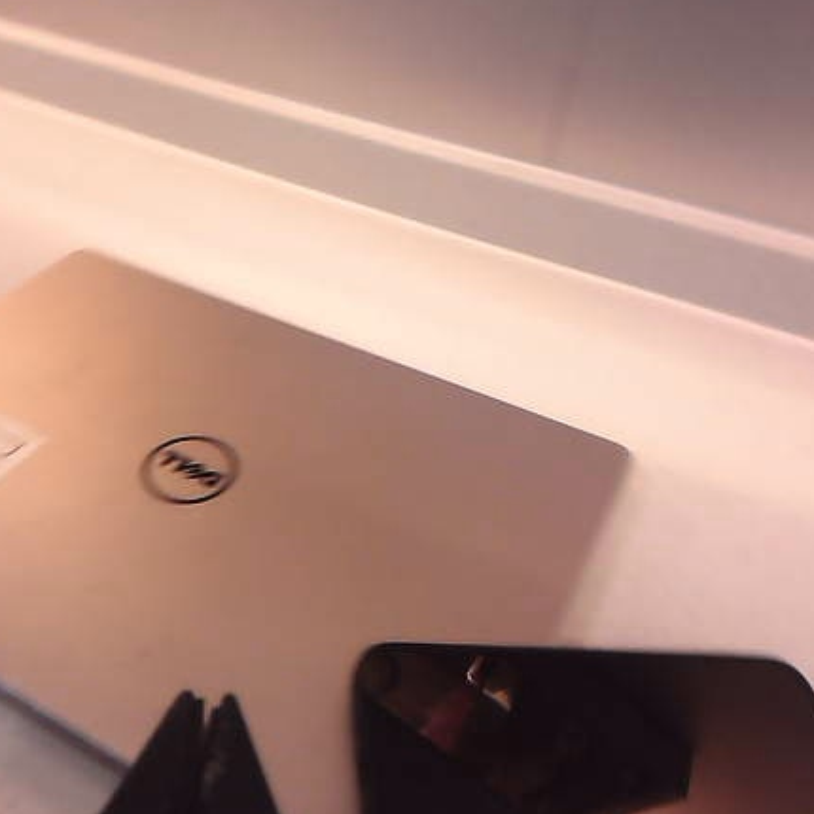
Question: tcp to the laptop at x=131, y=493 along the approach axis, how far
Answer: 0.219 m ahead.

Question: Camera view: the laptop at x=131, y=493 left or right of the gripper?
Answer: Left.

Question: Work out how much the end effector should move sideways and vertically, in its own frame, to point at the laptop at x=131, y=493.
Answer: You'd move 0.062 m to the left and 0.138 m down.

